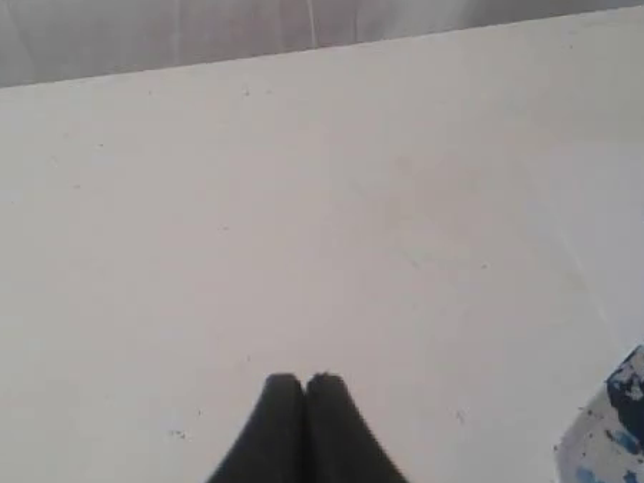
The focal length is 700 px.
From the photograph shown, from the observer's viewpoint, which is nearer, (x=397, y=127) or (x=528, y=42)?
(x=397, y=127)

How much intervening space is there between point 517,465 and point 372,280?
0.461 ft

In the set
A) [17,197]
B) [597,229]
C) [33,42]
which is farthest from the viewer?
[33,42]

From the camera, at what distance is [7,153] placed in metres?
0.585

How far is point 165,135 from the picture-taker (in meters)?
0.591

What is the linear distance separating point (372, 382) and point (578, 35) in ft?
1.575

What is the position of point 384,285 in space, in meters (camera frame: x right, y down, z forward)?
(0.037, 0.026, 0.424)

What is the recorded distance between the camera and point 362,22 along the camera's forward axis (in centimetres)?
73.2

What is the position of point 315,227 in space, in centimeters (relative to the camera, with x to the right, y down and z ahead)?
(-0.4, -0.9, 47.3)

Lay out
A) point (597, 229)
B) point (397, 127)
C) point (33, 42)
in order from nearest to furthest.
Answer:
point (597, 229), point (397, 127), point (33, 42)

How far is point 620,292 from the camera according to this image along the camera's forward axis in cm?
40.6

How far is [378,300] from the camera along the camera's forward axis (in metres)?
0.413

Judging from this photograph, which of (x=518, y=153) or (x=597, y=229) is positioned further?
(x=518, y=153)

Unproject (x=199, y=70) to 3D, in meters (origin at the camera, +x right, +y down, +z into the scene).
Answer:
(-0.122, -0.170, 0.698)

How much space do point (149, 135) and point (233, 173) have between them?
0.345ft

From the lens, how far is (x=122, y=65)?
0.705 metres

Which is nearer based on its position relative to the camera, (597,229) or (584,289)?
(584,289)

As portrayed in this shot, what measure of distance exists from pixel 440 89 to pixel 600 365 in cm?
32.4

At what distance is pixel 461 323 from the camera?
0.395 meters

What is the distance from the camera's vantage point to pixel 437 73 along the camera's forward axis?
64.9cm

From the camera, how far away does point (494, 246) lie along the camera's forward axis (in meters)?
0.447

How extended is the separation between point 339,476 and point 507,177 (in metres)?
0.447

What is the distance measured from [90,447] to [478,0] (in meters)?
0.604
